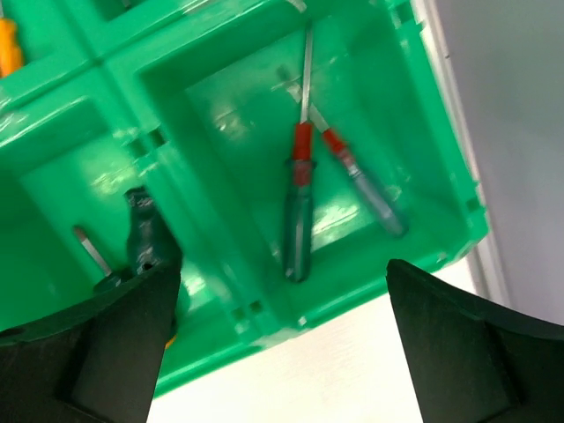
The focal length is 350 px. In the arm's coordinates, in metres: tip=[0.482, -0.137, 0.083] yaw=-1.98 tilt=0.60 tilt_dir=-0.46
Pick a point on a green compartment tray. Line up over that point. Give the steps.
Green compartment tray: at (54, 55)
Going straight down, the gripper lands at: (278, 216)
Offset right in the image ≈ -0.087 m
Offset up in the image ≈ 0.087 m
Image right, in the arm's axes = (cos(yaw), sin(yaw)) = (cos(-1.98), sin(-1.98)) = (-0.398, -0.917)
Image up, in the arm's axes = (-sin(yaw), cos(yaw)) = (0.917, -0.398)
Move = offset right × image right + offset up × image up = -0.087 × (-0.398, -0.917) + 0.087 × (0.917, -0.398) = (0.114, 0.045) m
New position = tip + move = (0.482, -0.137) + (0.114, 0.045) = (0.596, -0.092) m
Distance to move = √(0.114² + 0.045²) = 0.123 m
Lined up before moving (within 0.02 m)? 0.123 ≥ 0.02, so no
